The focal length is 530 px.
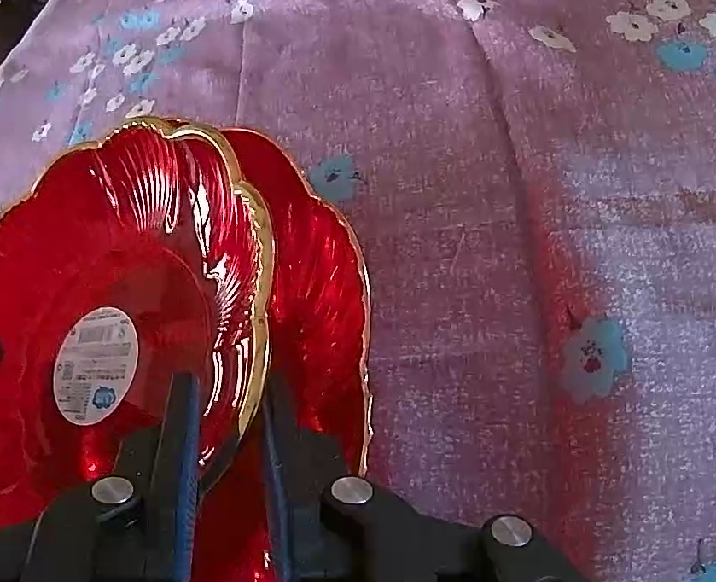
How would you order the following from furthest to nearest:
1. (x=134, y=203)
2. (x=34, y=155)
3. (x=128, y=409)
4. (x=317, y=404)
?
(x=34, y=155), (x=134, y=203), (x=128, y=409), (x=317, y=404)

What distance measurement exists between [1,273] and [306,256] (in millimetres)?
136

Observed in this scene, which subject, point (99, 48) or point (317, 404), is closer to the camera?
point (317, 404)

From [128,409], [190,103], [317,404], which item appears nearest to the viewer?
[317,404]

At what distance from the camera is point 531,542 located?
7.4cm

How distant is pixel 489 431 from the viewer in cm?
13.8

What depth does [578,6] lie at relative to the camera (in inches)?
7.42

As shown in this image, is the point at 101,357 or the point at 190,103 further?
the point at 190,103

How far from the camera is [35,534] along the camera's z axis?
0.060 m

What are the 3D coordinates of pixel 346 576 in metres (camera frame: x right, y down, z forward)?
(0.001, 0.042, 0.069)

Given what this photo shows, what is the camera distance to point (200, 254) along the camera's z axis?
152mm

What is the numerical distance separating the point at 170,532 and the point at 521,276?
0.121 metres

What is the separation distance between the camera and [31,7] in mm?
1086

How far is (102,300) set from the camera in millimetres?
172

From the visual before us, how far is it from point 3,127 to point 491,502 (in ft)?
1.428

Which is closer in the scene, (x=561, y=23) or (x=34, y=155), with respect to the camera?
(x=561, y=23)

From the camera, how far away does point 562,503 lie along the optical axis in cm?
12.1

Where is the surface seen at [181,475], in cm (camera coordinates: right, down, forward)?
(-2.8, 3.2, 8.1)

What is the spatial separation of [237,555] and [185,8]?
0.341 meters

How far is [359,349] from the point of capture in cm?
11.2

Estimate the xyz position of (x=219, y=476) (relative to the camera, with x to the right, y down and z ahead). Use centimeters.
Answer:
(-2.8, 4.0, 10.5)

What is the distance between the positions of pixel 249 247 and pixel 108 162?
0.084m

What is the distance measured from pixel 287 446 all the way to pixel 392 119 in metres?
0.146
